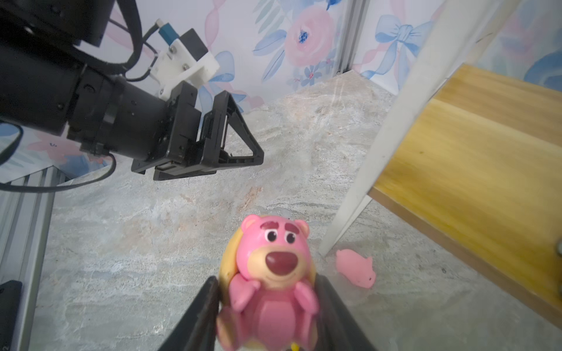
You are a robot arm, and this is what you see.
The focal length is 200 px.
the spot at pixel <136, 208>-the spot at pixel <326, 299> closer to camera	The spot at pixel <326, 299>
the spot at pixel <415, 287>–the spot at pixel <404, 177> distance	0.187 m
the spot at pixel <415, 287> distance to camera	0.237 m
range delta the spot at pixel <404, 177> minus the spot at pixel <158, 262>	-0.143 m
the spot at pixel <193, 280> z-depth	0.258 m
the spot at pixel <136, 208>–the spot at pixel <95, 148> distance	0.209 m
